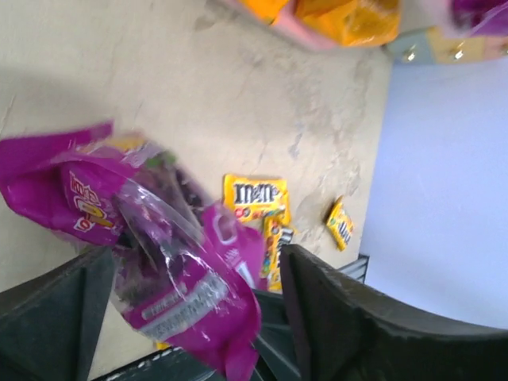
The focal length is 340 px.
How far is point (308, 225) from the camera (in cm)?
60.6
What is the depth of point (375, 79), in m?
0.691
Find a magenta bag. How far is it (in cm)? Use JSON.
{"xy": [97, 184], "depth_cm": 16.5}
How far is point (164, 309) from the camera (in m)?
0.169
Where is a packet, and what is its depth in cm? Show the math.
Pixel: (255, 196)
Edge pixels: (256, 218), (258, 178)
Span in pixels = sqrt((258 - 256)**2 + (218 - 178)**2) = 40 px
Real span ~ 5.2 cm
Distance = focal length * real span / span in pixels = 340 * 5.2 / 40 = 44.2 cm
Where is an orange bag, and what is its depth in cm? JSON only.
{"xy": [358, 23], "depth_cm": 41.3}
